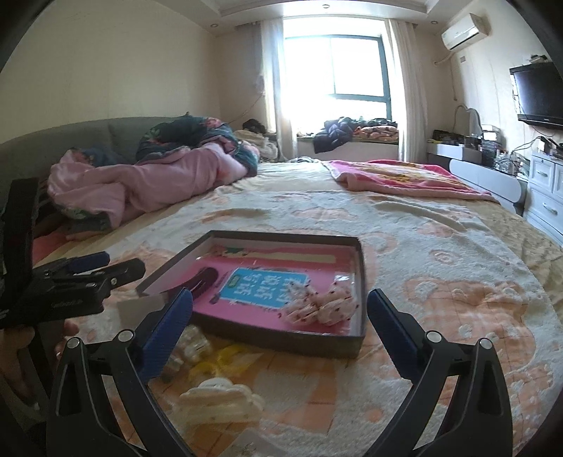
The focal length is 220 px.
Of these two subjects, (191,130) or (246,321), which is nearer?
(246,321)

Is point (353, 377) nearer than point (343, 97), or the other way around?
point (353, 377)

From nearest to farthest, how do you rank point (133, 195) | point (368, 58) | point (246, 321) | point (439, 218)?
point (246, 321)
point (439, 218)
point (133, 195)
point (368, 58)

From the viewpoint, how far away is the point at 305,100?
2.89m

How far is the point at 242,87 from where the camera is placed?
2.49 m

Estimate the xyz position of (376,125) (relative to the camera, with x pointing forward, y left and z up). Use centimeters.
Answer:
(252.3, -135.5, 146.8)

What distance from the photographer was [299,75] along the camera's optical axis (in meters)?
2.75

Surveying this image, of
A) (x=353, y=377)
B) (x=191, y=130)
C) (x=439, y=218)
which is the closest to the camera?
(x=353, y=377)

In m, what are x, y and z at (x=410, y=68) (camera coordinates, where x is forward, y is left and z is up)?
(1.790, -1.702, 2.098)

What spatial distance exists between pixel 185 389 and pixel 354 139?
2.95 meters

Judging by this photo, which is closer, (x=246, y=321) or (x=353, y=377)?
(x=353, y=377)

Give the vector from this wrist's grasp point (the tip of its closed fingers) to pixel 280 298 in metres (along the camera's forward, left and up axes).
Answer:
(0.157, -0.001, -0.056)

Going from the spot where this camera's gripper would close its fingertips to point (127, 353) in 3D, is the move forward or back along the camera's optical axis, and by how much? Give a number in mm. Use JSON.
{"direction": "back", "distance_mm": 78}

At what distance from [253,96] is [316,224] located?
8.913ft

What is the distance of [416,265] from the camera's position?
1.054 feet

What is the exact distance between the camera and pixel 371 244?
0.41 m

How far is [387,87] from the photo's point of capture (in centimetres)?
256.3

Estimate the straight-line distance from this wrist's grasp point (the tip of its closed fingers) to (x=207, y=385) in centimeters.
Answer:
10.9

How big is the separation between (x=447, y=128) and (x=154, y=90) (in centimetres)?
356.5

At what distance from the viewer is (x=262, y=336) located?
19.7cm

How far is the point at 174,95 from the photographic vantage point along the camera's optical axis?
178.5 centimetres

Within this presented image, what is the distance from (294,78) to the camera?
2.66 meters

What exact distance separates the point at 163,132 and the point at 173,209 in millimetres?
697

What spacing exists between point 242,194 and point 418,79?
286.6 centimetres

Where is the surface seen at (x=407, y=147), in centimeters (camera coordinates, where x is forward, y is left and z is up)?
(223.5, -161.9, 105.1)

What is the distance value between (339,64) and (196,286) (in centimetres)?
372.1

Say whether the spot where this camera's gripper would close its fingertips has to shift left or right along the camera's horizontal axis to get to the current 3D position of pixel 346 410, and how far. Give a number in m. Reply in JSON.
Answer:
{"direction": "right", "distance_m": 0.055}
